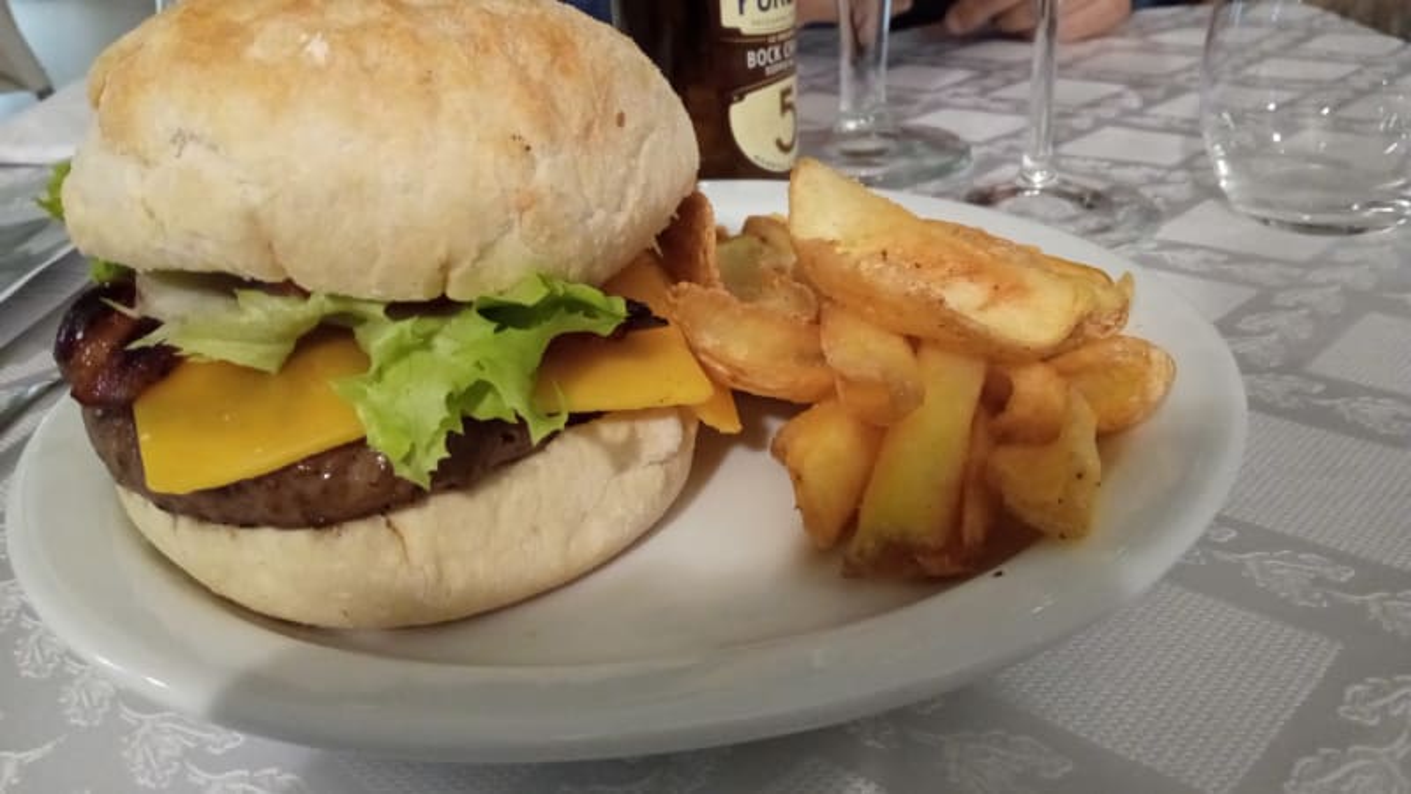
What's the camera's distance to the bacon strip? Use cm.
It's about 31.6 centimetres away.
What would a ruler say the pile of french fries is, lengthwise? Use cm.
9.0 centimetres end to end.
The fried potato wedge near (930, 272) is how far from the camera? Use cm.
It's roughly 30.3 centimetres from the lens.
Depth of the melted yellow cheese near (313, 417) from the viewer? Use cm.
Its depth is about 30.1 centimetres.
